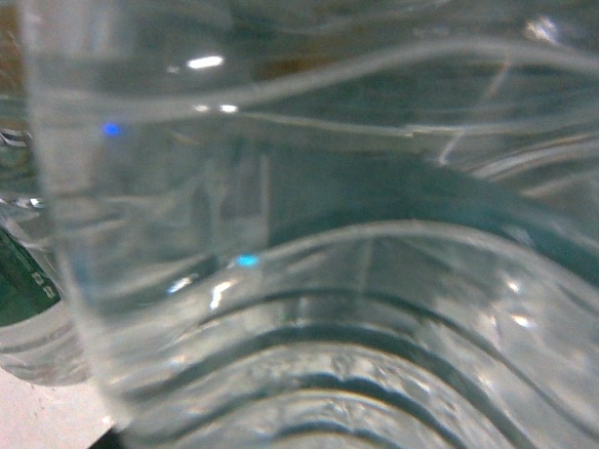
What's the camera depth reading for the spot at (20, 409)? Answer: About 19.1 centimetres.
Depth difference? the spot at (32, 390) vs. the spot at (11, 248). Answer: About 6.4 centimetres.
Guess how far the spot at (68, 426) is from the lens. Answer: About 18.4 centimetres.
